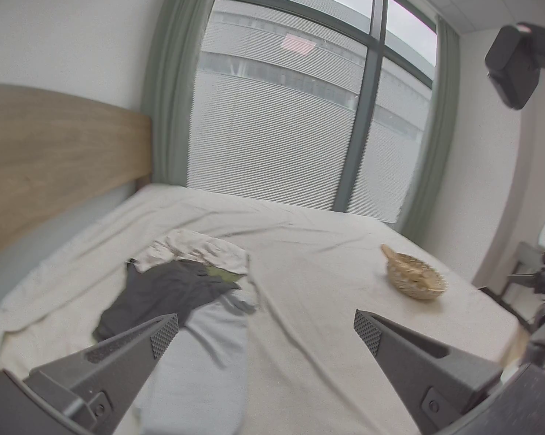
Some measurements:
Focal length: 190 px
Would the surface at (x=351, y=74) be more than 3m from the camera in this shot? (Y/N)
N
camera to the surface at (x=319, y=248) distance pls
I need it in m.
0.833m
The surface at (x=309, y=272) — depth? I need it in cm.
64.7cm
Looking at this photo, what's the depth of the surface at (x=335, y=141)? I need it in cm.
155.6cm
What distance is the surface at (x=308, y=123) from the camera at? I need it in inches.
57.1in
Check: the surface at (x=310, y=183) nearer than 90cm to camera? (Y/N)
N
